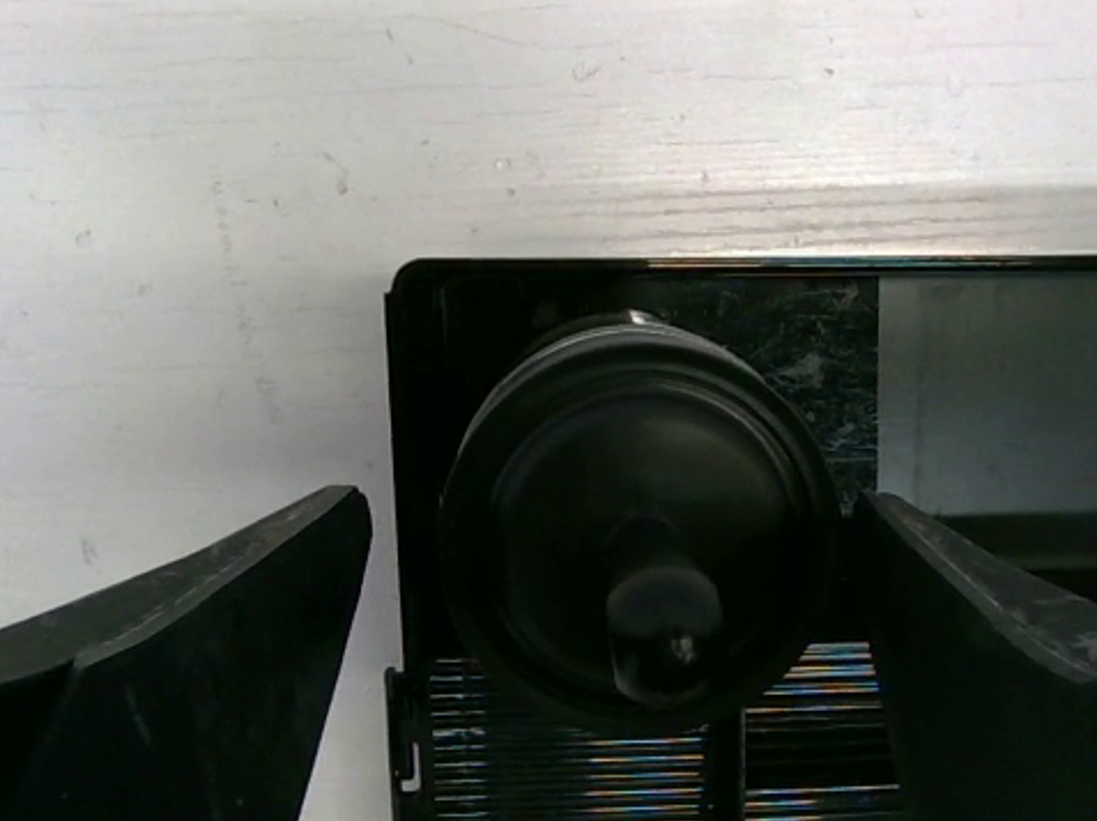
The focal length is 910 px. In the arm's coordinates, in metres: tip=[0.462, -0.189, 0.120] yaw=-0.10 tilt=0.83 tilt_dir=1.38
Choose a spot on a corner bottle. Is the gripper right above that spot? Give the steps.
Corner bottle: pixel (638, 564)
Where the gripper would land: (605, 510)
Error right in the picture ~ 0.003 m
Error up in the picture ~ -0.001 m
Picture right, in the arm's axes = (cos(yaw), sin(yaw)) = (cos(-0.10), sin(-0.10)) = (0.995, -0.100)
Picture up, in the arm's axes = (-sin(yaw), cos(yaw)) = (0.100, 0.995)
Move = error right * picture right + error up * picture up = 0.003 * (0.995, -0.100) + (-0.001) * (0.100, 0.995) = (0.003, -0.001) m
Target = tip + move = (0.462, -0.189) + (0.003, -0.001) = (0.465, -0.190) m
Distance to move = sqrt(0.003**2 + (-0.001)**2) = 0.003 m
Lined up (within 0.02 m)? 0.003 < 0.02, so yes
